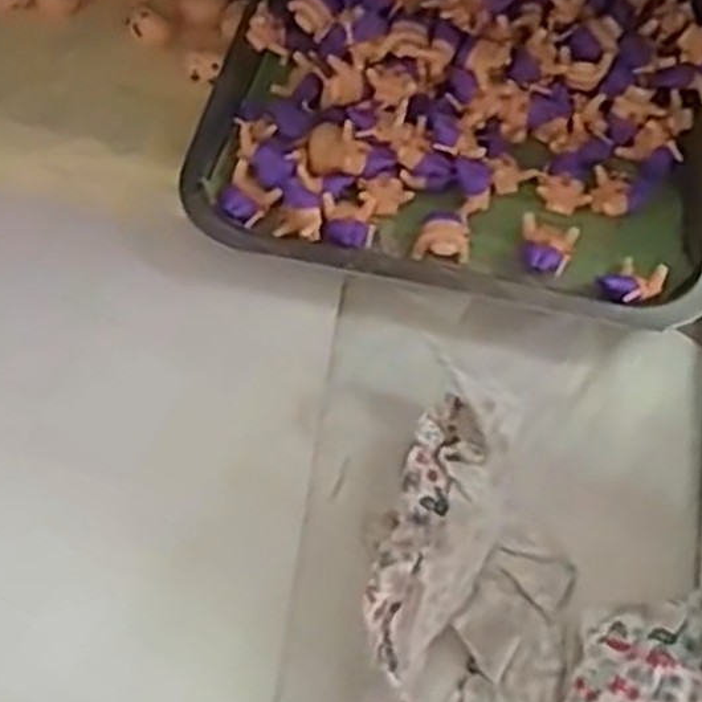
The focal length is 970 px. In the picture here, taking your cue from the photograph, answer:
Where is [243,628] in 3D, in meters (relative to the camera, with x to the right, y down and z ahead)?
(-0.044, 0.110, 0.413)

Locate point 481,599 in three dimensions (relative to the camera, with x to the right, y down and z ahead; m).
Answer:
(0.052, 0.096, 0.407)

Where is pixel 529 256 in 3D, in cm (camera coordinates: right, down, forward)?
(8.4, -4.6, 45.8)

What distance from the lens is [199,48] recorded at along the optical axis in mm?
522

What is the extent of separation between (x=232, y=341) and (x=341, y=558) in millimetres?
112

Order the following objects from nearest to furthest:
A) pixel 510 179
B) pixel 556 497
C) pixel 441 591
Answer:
pixel 441 591, pixel 556 497, pixel 510 179

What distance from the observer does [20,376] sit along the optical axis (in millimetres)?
462

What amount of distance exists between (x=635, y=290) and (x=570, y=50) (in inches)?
5.46

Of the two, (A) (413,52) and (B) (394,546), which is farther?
(A) (413,52)

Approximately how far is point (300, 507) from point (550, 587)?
0.352 feet

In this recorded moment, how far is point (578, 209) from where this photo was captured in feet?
1.599

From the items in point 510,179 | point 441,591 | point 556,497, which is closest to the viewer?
point 441,591

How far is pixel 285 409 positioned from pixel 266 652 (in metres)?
0.101

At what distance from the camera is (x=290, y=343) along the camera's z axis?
0.461m

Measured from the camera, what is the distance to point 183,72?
51.4cm

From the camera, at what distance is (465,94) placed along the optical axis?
0.486 m

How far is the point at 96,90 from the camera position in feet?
1.703

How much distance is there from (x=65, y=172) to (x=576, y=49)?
27.7 centimetres

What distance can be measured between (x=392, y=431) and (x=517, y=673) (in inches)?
4.27

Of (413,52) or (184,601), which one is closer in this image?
(184,601)

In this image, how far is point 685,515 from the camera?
1.413 ft

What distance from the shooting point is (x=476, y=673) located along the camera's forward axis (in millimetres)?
403
